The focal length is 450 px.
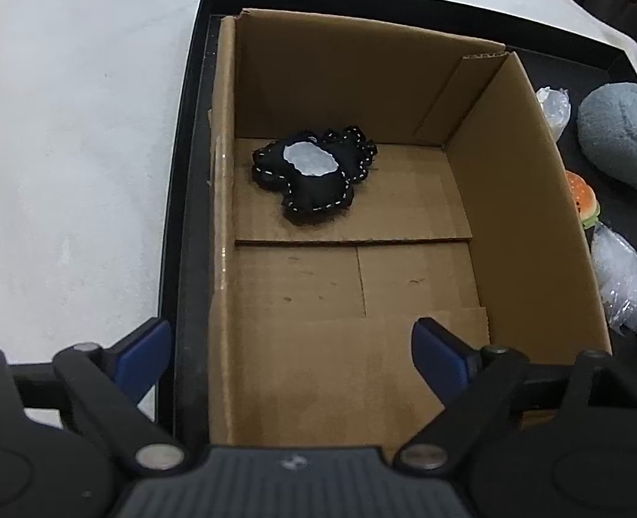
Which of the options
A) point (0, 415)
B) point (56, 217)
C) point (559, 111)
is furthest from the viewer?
point (559, 111)

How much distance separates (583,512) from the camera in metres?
0.046

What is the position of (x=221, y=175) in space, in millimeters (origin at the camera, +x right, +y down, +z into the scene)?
(-33, -29, 151)

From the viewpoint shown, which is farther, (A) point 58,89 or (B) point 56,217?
(A) point 58,89

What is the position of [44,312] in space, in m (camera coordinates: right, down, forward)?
(-0.156, 0.034, 0.224)

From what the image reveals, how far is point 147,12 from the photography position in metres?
0.326

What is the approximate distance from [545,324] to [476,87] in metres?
0.138

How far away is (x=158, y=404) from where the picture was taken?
0.197 meters

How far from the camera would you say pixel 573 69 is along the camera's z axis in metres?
0.372

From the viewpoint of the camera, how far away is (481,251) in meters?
0.258

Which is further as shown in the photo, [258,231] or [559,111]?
[559,111]

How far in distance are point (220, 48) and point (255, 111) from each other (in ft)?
0.218

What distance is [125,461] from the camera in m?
0.059

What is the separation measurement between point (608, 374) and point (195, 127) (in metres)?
0.263

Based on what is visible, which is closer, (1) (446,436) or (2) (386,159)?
(1) (446,436)

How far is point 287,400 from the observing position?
0.218m

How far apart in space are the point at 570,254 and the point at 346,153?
0.137 metres

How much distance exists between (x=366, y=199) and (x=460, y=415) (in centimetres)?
20.1

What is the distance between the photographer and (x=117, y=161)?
0.872 feet

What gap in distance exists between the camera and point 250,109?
0.785 feet

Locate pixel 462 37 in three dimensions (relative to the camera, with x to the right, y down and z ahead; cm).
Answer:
(7.7, -11.3, 20.7)

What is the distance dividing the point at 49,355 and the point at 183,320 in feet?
0.269

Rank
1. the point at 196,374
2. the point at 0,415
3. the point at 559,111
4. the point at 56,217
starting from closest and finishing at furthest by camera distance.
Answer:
the point at 0,415
the point at 196,374
the point at 56,217
the point at 559,111
